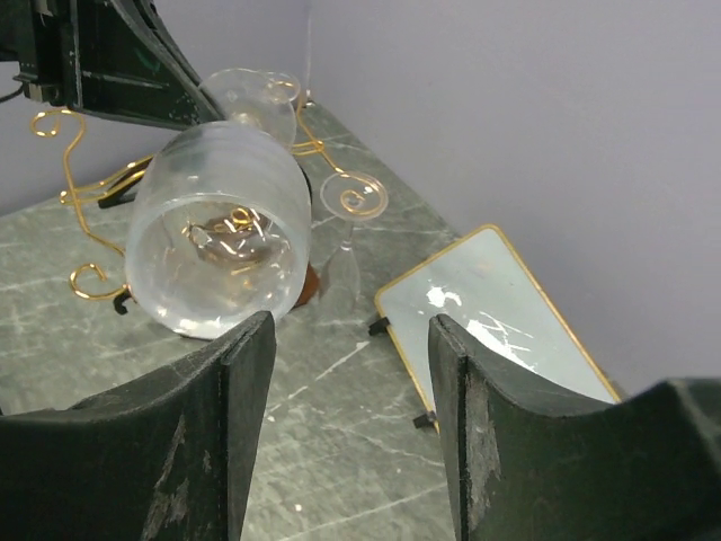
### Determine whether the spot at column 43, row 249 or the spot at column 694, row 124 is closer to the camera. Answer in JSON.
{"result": "spot at column 694, row 124"}

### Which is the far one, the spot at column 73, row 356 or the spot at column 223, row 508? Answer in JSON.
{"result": "spot at column 73, row 356"}

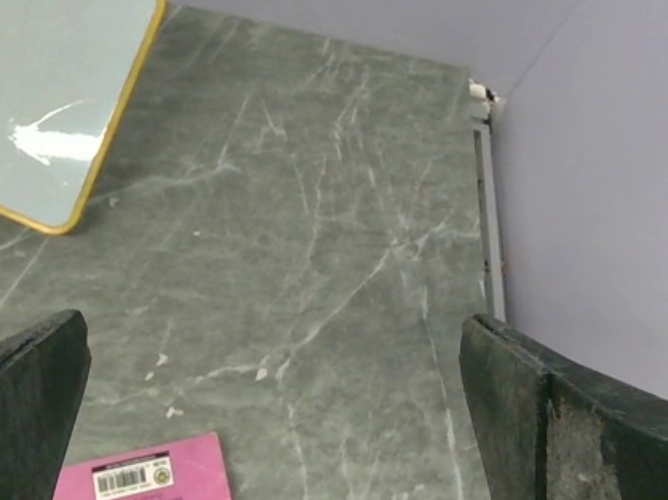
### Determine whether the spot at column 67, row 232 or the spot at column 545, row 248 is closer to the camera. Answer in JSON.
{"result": "spot at column 67, row 232"}

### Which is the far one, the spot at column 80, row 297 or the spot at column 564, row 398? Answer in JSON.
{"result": "spot at column 80, row 297"}

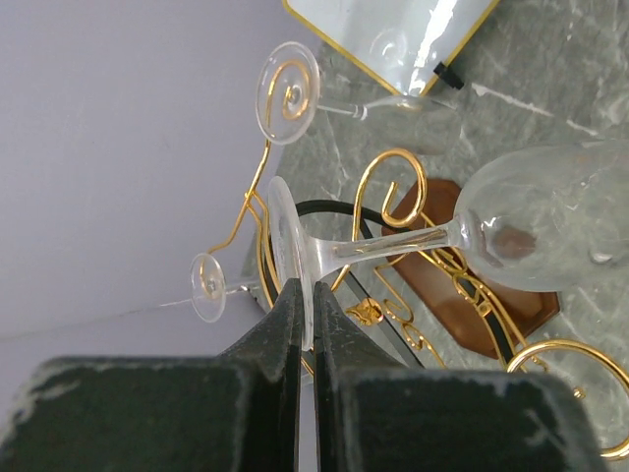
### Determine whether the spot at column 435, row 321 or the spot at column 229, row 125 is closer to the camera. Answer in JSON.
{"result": "spot at column 435, row 321"}

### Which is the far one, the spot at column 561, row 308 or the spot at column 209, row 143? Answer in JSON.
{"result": "spot at column 209, row 143"}

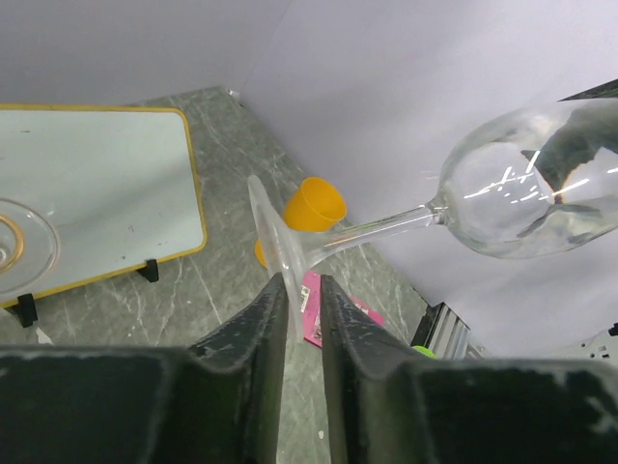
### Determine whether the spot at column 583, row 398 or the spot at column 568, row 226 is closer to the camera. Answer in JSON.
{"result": "spot at column 583, row 398"}

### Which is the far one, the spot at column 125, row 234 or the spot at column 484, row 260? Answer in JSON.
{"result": "spot at column 484, row 260"}

